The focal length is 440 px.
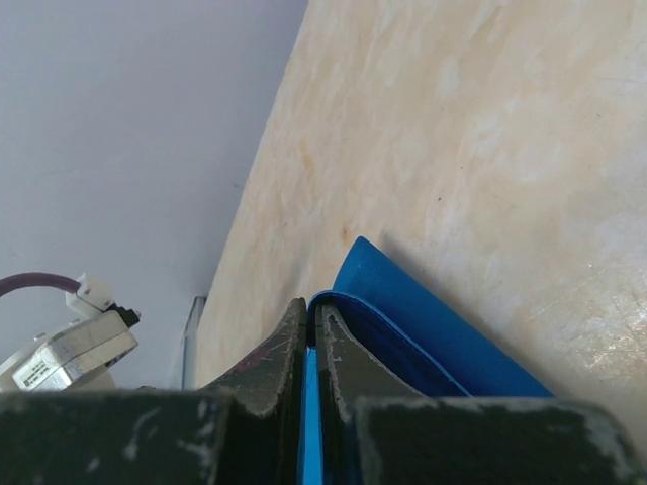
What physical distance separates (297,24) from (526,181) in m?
0.36

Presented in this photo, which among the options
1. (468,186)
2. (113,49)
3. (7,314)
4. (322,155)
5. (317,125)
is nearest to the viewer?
(468,186)

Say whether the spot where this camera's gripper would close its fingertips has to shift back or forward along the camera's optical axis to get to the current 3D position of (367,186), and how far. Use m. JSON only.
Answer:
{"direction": "forward", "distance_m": 0.050}

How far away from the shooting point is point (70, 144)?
0.46m

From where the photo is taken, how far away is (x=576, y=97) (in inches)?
4.05

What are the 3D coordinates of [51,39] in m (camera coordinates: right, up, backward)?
(-0.245, 0.182, -0.391)

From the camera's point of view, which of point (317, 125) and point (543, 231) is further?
point (317, 125)

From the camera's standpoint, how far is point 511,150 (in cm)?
11.9

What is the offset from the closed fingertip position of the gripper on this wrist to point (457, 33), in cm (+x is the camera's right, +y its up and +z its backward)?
(5.1, 9.5, -0.5)

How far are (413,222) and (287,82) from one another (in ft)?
0.86

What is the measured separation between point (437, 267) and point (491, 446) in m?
0.11

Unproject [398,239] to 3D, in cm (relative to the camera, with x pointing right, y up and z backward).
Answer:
(2.9, 0.1, -16.6)

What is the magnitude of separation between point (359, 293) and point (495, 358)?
60 millimetres

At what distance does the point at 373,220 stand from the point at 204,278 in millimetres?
492

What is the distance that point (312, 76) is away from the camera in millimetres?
311

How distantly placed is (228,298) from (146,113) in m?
0.21

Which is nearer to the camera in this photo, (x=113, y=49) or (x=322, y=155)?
(x=322, y=155)

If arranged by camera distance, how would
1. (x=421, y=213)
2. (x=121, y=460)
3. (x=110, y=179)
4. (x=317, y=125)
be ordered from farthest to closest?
1. (x=110, y=179)
2. (x=317, y=125)
3. (x=421, y=213)
4. (x=121, y=460)

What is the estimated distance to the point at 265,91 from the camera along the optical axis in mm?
453

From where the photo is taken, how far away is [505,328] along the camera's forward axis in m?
0.11

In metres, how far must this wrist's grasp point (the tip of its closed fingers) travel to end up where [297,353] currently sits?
0.05

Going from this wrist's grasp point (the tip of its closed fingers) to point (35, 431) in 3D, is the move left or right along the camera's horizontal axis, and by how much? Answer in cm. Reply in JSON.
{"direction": "left", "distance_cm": 1.8}

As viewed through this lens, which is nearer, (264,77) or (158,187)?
(264,77)

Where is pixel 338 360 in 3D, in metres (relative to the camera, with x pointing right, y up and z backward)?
(0.003, -0.024, -0.090)

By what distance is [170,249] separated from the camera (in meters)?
0.58

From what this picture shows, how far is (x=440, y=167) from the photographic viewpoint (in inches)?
5.88

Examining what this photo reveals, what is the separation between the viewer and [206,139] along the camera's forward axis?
1.583ft
